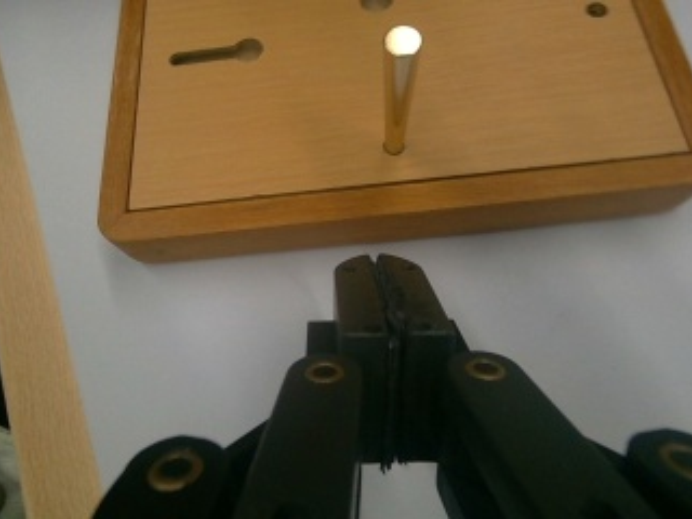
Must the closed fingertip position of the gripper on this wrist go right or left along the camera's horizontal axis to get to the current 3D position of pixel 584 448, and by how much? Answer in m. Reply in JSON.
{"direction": "right", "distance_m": 0.022}

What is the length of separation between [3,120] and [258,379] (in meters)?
0.142

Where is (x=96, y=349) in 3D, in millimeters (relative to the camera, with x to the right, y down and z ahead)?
(-76, 27, 141)

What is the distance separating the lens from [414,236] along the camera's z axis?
147 mm

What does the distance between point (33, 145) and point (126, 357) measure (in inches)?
3.54

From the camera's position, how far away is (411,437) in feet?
0.256

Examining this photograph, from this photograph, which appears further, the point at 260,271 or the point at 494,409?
the point at 260,271

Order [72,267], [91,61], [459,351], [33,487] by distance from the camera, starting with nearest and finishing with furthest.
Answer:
[459,351], [33,487], [72,267], [91,61]

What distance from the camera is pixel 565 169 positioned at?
0.135 m

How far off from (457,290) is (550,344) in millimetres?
30

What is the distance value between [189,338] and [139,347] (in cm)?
1.6

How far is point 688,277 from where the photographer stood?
14.2 cm

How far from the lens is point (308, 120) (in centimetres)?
14.2

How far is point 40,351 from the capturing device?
0.142m

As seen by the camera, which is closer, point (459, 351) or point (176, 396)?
point (459, 351)

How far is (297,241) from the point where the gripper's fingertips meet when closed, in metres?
0.039

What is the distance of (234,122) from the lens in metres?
0.143

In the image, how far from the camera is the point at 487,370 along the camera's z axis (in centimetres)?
7.1

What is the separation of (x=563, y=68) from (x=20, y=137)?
189 millimetres

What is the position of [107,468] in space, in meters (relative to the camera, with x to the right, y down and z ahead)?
(-0.067, 0.059, 0.130)

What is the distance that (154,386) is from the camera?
13.7 centimetres

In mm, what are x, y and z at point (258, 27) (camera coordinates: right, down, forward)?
(-29, -78, 156)

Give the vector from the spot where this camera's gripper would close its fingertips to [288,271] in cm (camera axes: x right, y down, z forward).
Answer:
(-2.4, -0.3, 3.5)

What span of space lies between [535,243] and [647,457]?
0.327 feet

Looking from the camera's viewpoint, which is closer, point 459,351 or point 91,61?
point 459,351

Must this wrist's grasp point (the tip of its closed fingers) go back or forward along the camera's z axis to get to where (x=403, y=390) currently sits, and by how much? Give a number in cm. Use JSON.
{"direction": "back", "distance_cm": 3.6}

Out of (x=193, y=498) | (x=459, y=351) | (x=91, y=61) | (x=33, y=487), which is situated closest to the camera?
(x=193, y=498)
